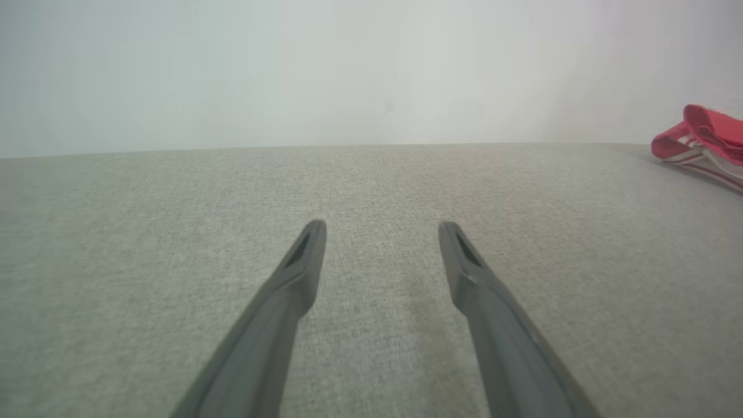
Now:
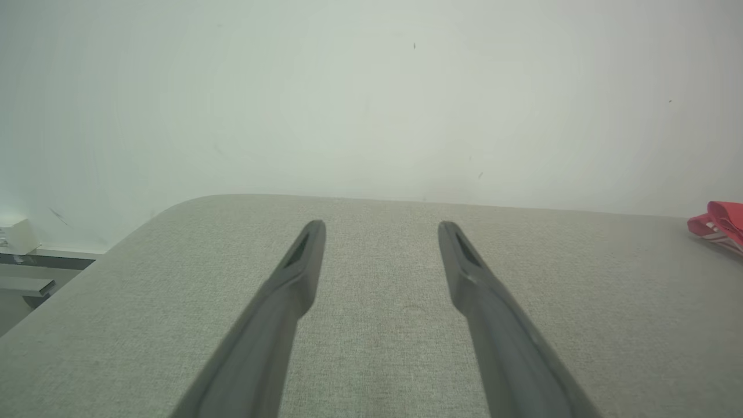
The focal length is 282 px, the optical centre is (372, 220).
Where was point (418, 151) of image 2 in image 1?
[295, 72]
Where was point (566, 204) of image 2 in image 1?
[492, 141]
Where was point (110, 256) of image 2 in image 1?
out of view
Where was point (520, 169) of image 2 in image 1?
[438, 96]
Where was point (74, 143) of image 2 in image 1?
out of view
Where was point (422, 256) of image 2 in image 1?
[251, 249]
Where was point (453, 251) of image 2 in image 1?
on the gripper
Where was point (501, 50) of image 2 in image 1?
out of view
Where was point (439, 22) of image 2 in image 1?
out of view
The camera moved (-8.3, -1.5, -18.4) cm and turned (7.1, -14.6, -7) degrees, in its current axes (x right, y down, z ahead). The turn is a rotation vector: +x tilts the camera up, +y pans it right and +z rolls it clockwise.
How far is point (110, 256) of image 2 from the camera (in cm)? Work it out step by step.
In image 1: out of view, so can't triangulate
Depth ≈ 32.3 cm
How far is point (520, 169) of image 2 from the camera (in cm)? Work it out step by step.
In image 1: (438, 96)
Lens distortion: small
With the camera's turn undone = (438, 96) rotated by (-7.1, 14.6, 7) degrees = (529, 139)
Disparity in y = 139 - 169 = -30 px
Pixels from centre = 139 - 220 = -81 px
Depth = (focal length · move down - pixels from centre · move ahead) / disparity = (282 · (-1.5) - (-81) · (-18.4)) / (-30) = (-423 - 1490.4) / (-30) = -1913.4 / (-30) = 63.8 cm
